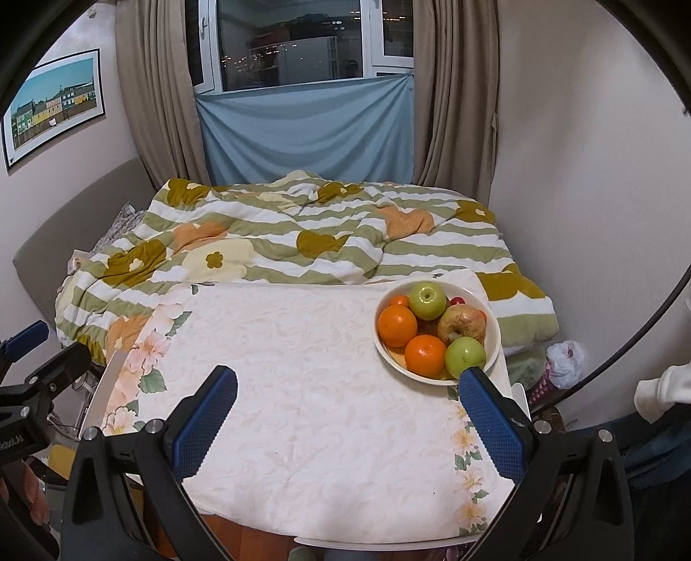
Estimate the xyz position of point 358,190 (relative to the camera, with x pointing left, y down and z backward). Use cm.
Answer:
(-5.8, -49.5, -118.1)

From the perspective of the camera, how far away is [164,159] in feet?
3.99

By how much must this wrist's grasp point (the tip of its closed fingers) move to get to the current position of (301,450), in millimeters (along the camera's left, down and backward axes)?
(55, 153, -151)

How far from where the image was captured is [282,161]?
1467 millimetres

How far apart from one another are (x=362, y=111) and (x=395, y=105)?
19.3cm

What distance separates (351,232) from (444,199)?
0.54 m

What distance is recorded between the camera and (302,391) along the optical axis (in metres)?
0.34

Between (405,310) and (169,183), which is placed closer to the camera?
(405,310)

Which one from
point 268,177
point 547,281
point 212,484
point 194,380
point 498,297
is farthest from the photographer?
point 268,177

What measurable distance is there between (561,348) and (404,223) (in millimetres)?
717

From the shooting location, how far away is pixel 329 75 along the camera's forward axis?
3.641 ft

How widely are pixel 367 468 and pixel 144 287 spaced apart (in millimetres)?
999

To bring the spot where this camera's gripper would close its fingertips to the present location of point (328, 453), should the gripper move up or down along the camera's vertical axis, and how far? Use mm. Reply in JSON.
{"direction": "down", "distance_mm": 153}

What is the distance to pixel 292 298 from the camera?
0.47 m

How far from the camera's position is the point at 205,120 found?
1.23m

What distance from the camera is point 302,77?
1116 mm

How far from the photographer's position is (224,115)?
4.029ft

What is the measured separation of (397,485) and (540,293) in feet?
1.93

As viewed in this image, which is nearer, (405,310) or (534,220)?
(405,310)

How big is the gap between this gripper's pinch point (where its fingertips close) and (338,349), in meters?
0.26

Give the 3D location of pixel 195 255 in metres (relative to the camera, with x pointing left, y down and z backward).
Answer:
(0.547, -0.146, -0.849)

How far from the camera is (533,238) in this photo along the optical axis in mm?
877

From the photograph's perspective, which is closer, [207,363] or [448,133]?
[207,363]

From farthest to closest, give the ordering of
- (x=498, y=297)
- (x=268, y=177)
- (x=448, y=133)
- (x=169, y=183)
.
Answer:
(x=268, y=177)
(x=448, y=133)
(x=169, y=183)
(x=498, y=297)

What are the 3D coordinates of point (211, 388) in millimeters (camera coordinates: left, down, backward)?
(51, 35, -87)

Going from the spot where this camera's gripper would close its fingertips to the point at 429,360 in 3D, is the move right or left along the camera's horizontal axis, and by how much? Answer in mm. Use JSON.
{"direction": "right", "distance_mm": 105}

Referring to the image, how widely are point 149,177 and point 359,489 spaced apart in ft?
6.43
